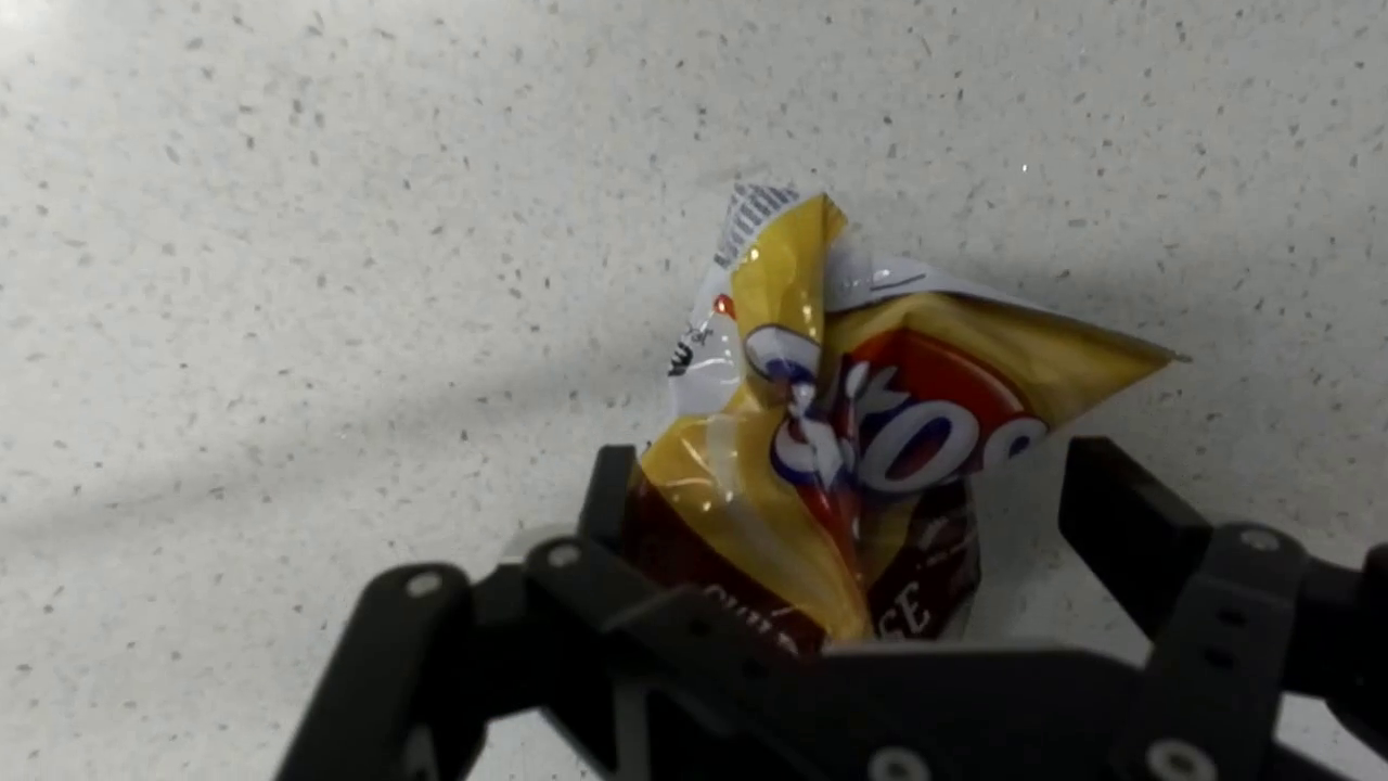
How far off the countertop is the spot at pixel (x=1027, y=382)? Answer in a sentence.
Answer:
It's 5 centimeters up.
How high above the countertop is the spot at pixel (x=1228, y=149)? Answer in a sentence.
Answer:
Its height is 0 centimeters.
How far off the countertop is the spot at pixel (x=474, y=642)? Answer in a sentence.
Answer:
Its height is 10 centimeters.
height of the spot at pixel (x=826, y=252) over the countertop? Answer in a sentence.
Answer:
Its height is 5 centimeters.
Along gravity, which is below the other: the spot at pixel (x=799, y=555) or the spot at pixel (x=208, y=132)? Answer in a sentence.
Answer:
The spot at pixel (x=208, y=132) is lower.
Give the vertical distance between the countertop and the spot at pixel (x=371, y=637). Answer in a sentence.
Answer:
Its height is 11 centimeters.
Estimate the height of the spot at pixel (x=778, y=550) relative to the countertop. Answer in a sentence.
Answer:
Its height is 7 centimeters.
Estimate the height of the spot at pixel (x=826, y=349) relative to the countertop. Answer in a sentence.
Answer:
Its height is 5 centimeters.
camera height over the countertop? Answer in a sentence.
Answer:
It's 20 centimeters up.
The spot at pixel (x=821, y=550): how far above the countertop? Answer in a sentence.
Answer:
Its height is 7 centimeters.
